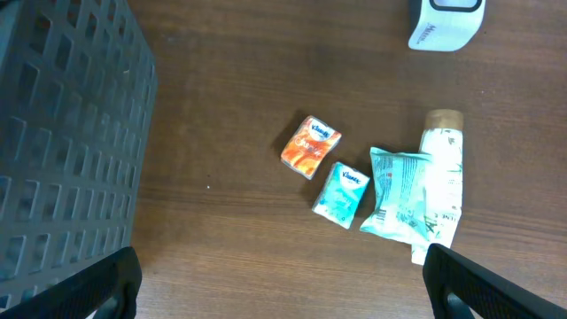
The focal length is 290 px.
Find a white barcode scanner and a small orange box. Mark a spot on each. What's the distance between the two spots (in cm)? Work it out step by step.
White barcode scanner: at (446, 20), depth ≈ 40.2 cm
Small orange box: at (314, 141), depth ≈ 39.6 cm
Difference across the image ≈ 25.4 cm
Depth difference = 40.2 - 39.6 = 0.6 cm
Total distance = sqrt(difference across the image^2 + depth difference^2) = sqrt(25.4^2 + 0.6^2) = 25.4 cm
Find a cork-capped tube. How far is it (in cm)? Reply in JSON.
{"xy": [441, 119], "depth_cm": 38.9}
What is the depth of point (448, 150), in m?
0.377
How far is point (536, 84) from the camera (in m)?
0.453
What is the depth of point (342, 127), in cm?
42.9
